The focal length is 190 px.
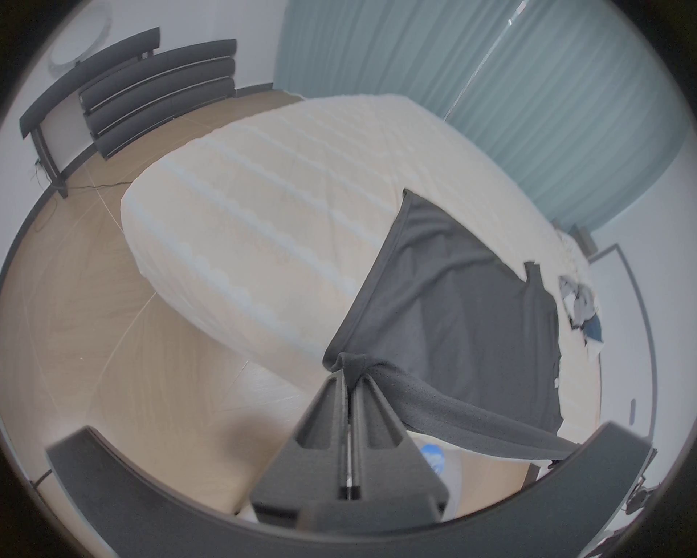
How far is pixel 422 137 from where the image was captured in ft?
1.73

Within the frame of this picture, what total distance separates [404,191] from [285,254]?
24.2 centimetres

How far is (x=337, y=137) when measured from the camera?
1.147 ft

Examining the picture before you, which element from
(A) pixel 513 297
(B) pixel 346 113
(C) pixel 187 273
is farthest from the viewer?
(B) pixel 346 113

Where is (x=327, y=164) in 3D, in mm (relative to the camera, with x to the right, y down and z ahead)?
(-33, -196, 293)

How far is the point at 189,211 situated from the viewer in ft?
0.59

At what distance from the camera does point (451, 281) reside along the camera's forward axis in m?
0.26

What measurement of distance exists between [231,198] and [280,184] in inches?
2.80

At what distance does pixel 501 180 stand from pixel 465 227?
794mm

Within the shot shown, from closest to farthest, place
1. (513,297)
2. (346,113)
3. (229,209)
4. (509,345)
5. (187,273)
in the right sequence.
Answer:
(187,273) < (229,209) < (509,345) < (513,297) < (346,113)

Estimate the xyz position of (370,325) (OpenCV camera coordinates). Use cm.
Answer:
(2.4, 4.8, 19.1)

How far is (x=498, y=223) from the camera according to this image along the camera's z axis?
0.45 m

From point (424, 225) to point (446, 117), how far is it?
58.27 inches

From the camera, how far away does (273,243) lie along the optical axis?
0.20m

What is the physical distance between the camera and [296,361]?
0.576 ft

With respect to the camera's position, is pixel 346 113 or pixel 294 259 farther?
pixel 346 113

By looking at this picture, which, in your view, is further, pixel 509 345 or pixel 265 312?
pixel 509 345

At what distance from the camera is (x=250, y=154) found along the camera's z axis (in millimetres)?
245

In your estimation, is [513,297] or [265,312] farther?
[513,297]

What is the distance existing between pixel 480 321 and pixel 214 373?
2.216 feet

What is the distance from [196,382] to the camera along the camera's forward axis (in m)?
0.42

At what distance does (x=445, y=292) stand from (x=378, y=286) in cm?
10.7

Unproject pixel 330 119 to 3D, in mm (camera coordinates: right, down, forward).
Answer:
(-42, -394, 379)
